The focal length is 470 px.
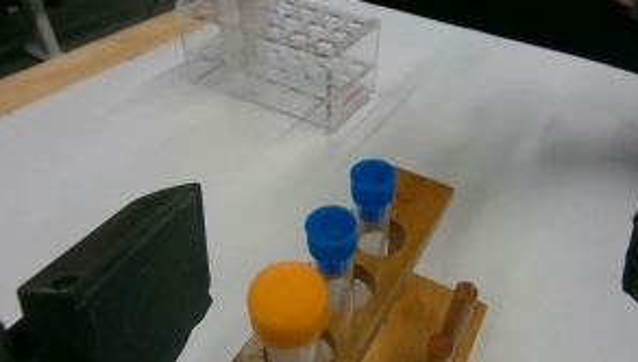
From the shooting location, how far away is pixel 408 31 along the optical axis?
0.56 metres

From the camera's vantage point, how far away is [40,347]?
0.07 meters

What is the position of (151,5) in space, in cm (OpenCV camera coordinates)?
(-74.3, -78.8, 223.3)

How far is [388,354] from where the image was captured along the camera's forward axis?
0.23 meters

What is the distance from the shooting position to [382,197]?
0.538 feet

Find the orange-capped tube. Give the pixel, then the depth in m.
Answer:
(286, 310), 0.119 m

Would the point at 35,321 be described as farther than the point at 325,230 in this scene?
No

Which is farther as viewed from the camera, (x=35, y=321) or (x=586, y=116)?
(x=586, y=116)

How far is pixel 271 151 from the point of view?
14.91 inches

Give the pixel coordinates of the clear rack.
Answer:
(286, 53)

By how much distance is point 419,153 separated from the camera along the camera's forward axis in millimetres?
377

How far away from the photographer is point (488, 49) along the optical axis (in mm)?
526

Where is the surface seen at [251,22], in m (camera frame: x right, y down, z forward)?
(-0.053, -0.127, 0.391)

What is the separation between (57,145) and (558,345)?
1.238 feet

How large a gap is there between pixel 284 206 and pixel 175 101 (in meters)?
0.17

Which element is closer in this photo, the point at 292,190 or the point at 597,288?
the point at 597,288

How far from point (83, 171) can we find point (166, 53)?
19.0 centimetres

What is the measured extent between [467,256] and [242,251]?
0.464 feet

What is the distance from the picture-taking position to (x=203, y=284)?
97 mm
